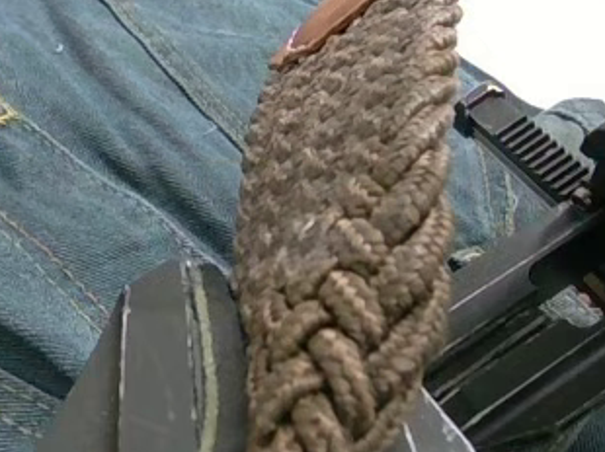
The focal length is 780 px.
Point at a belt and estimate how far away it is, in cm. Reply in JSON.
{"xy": [350, 234], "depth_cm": 6.5}
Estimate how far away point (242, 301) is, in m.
0.072
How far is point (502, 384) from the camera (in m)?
0.144
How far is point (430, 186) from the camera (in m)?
0.066
